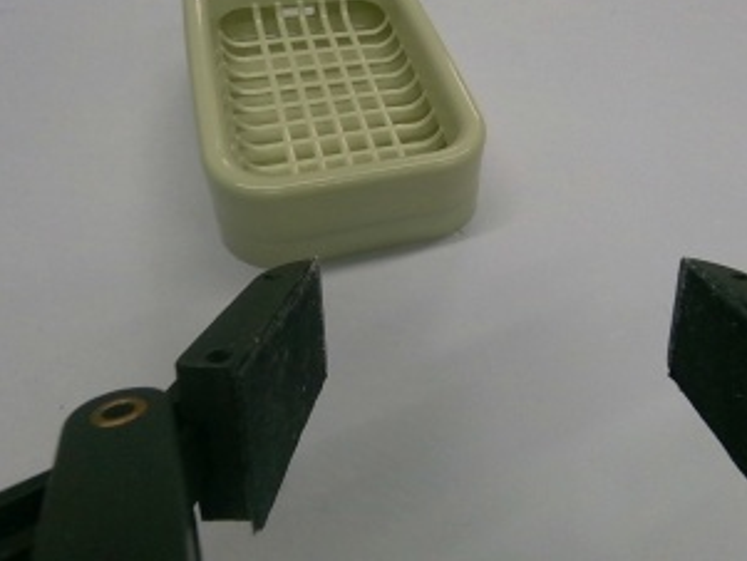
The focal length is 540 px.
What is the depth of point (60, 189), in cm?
17.5
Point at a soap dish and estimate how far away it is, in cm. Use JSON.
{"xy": [331, 107], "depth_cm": 18.8}
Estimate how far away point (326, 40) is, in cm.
21.3
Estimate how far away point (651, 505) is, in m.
0.135
